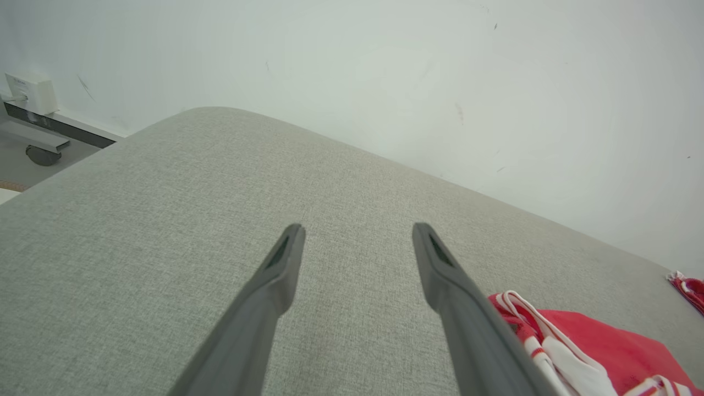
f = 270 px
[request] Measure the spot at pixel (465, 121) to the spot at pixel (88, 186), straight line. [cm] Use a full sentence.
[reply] The distance separating the spot at pixel (465, 121) and the spot at pixel (88, 186) is roughly 59.5 centimetres.
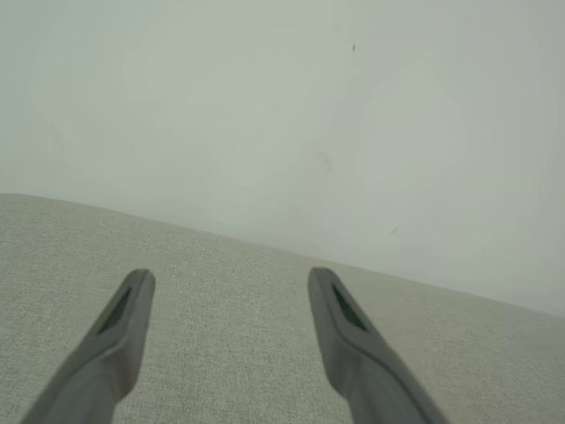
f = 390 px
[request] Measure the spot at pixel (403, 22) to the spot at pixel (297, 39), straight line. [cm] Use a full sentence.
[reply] The distance separating the spot at pixel (403, 22) and the spot at pixel (297, 39) is roughly 13.6 centimetres.
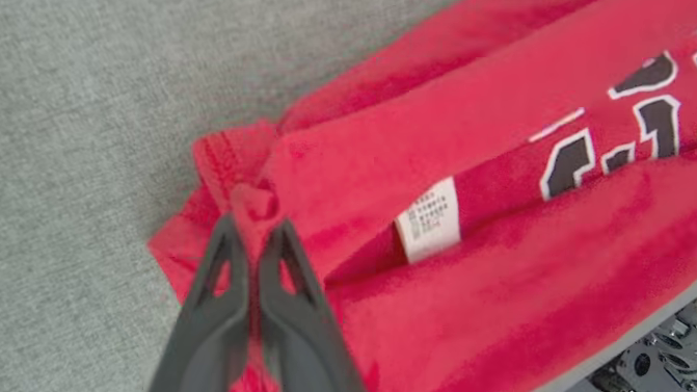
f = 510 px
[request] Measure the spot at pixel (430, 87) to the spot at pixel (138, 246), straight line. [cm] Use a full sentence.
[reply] The distance separating the spot at pixel (430, 87) and the spot at pixel (138, 246) is roughly 9.4 centimetres.
